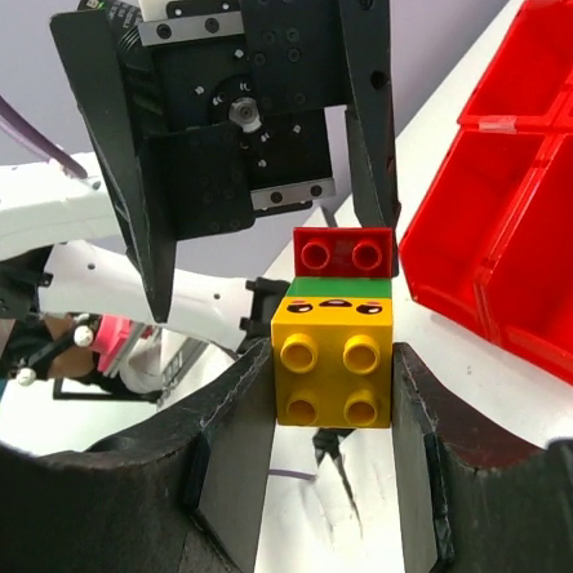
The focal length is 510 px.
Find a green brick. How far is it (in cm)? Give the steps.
Location: (305, 285)
Opposite edges: (291, 287), (390, 288)
Apparent size = sqrt((390 - 291)^2 + (288 - 287)^2) = 99 px
Actual size: about 3.1 cm
Depth = focal length * actual size / apparent size = 510 * 3.1 / 99 = 16.0 cm
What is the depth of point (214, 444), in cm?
7.9
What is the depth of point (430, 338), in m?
0.534
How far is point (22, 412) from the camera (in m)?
2.130
